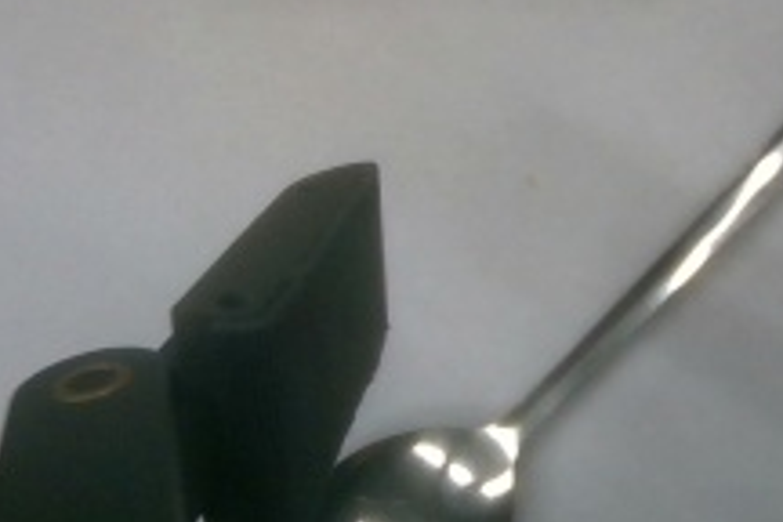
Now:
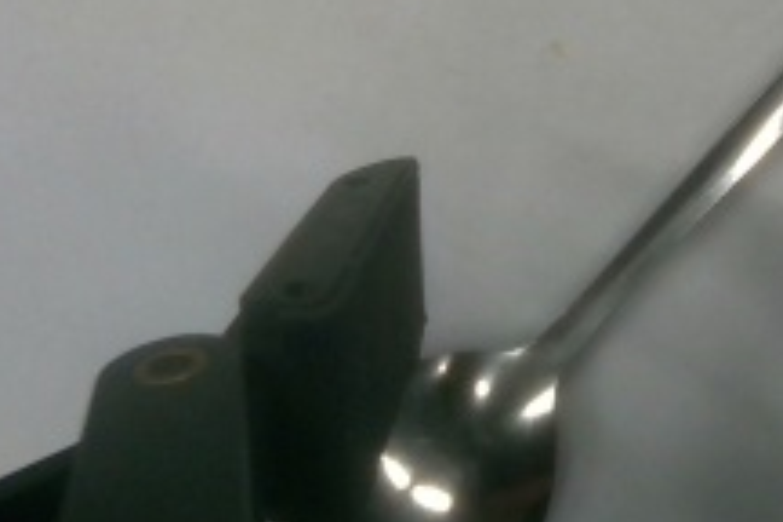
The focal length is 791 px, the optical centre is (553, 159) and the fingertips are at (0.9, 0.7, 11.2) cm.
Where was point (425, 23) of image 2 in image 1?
[424, 156]
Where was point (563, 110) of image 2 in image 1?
[534, 229]
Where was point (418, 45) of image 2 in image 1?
[417, 173]
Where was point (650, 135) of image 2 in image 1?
[603, 254]
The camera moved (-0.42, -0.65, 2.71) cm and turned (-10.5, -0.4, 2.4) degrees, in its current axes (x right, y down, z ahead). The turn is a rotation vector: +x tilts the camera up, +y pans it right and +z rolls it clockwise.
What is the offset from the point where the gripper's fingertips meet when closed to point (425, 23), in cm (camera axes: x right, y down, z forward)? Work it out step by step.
Same point in image 1: (424, 156)
Lens distortion: small
With the camera's turn undone = (424, 156) rotated by (10.5, 0.4, -2.4) degrees = (424, 15)
Disparity in y = 15 - 23 = -8 px, too small to triangulate
Estimated depth ~ 12.8 cm
Right of the camera = (x - centre x) * depth / focal length = (425 - 553) * 12.8 / 791 = -2.1 cm
Down from the camera = (y - centre y) * depth / focal length = (23 - 159) * 12.8 / 791 = -2.2 cm
Offset = (right, down, depth) - fingertips = (-2.1, -2.2, 12.8) - (0.9, 0.7, 11.2) = (-3.0, -2.9, 1.6) cm
Between the fingers? no
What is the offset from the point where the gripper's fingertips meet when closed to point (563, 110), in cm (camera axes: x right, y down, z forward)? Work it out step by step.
Same point in image 1: (534, 229)
Lens distortion: small
With the camera's turn undone = (534, 229) rotated by (10.5, 0.4, -2.4) degrees = (539, 84)
Disparity in y = 84 - 110 = -26 px
Pixels from centre = 84 - 159 = -75 px
Depth = (focal length * move down - pixels from centre * move ahead) / disparity = (791 * (-0.65) - (-75) * 2.71) / (-26) = (-514.15 - (-203.25)) / (-26) = -310.9 / (-26) = 12.0 cm
Right of the camera = (x - centre x) * depth / focal length = (563 - 553) * 12.0 / 791 = 0.2 cm
Down from the camera = (y - centre y) * depth / focal length = (110 - 159) * 12.0 / 791 = -0.7 cm
Offset = (right, down, depth) - fingertips = (0.2, -0.7, 12.0) - (0.9, 0.7, 11.2) = (-0.7, -1.4, 0.8) cm
Between the fingers? maybe
